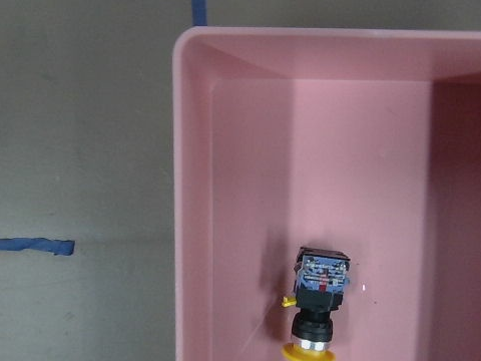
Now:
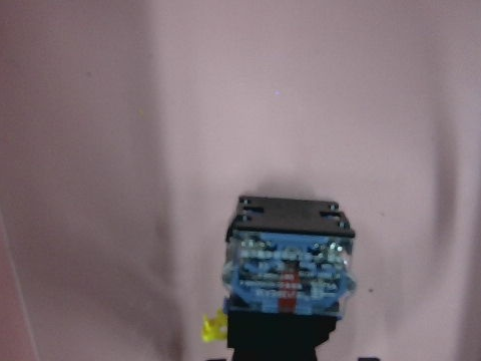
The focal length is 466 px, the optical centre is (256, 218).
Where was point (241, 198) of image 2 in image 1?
[301, 247]
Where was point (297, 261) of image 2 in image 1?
[327, 269]
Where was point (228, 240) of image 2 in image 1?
[300, 260]
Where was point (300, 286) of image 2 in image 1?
[328, 280]
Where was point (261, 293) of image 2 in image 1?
[312, 282]
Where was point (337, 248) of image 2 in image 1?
[343, 265]
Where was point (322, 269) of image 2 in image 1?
[337, 273]
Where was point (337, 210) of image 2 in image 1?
[342, 254]
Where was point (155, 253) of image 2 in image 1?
[260, 271]
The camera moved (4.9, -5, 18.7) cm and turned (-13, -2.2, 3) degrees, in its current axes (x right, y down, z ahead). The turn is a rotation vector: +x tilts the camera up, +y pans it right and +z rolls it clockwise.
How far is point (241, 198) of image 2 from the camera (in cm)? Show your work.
Match in image 1: (301, 247)
Lens distortion: small
Corrected for the turn = (301, 247) rotated by (13, 2.2, -3) degrees = (319, 138)
Shift in x = 319 - 241 = 78 px
Pixels from centre = 319 - 256 = 63 px
Depth = (focal length · move right - pixels from centre · move ahead) / shift = (466 · 4.9 - 63 · 18.7) / 78 = (2283.4 - 1178.1) / 78 = 1105.3 / 78 = 14.2 cm
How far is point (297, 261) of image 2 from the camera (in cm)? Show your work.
Match in image 1: (327, 269)
Lens distortion: small
Corrected for the turn = (327, 269) rotated by (13, 2.2, -3) degrees = (345, 159)
Shift in y = 159 - 261 = -102 px
Pixels from centre = 159 - 218 = -59 px
Depth = (focal length · move down - pixels from centre · move ahead) / shift = (466 · (-5) - (-59) · 18.7) / (-102) = (-2330 - (-1103.3)) / (-102) = -1226.7 / (-102) = 12.0 cm
